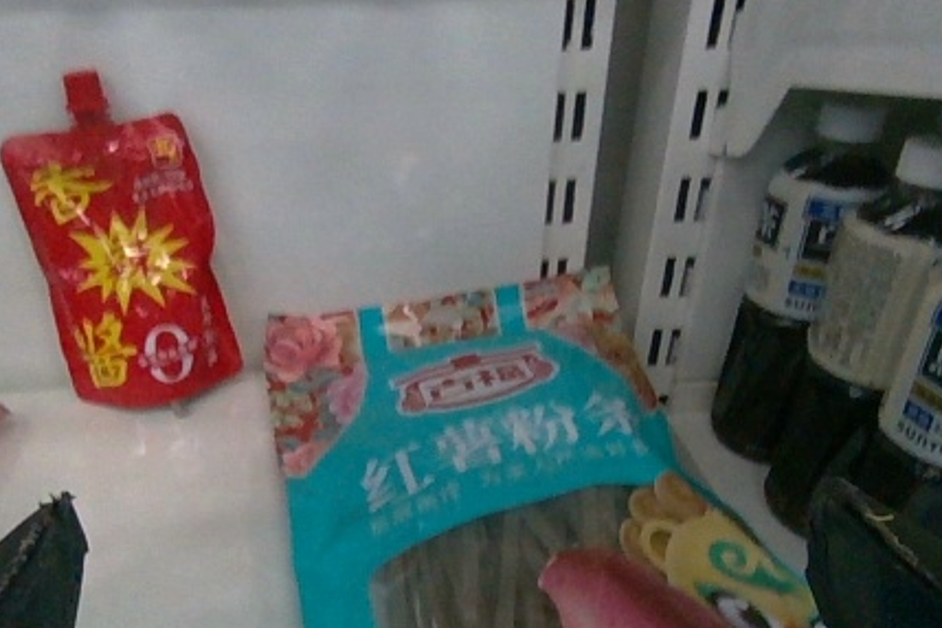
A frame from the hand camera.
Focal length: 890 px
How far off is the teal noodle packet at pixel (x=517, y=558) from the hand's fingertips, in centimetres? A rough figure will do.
Roughly 23 cm.
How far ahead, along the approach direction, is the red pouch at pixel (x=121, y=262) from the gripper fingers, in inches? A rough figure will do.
Roughly 13 in.
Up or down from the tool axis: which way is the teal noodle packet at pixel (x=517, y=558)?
Down.
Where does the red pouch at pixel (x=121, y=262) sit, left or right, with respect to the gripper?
Left.
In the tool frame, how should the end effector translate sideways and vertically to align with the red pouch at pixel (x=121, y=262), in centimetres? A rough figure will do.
13 cm left and 12 cm down.
